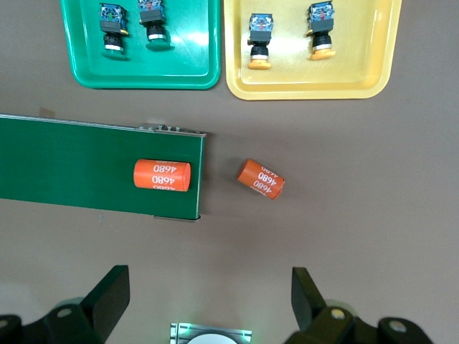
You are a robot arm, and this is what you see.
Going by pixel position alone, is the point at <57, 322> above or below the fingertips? below
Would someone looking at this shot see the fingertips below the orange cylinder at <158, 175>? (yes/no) yes
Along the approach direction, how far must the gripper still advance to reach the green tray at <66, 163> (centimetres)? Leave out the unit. 31.6
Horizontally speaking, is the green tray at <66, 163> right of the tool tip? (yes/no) no
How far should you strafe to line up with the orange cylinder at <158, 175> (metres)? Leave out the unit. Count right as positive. -0.103
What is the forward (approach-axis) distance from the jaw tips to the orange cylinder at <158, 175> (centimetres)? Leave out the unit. 28.7
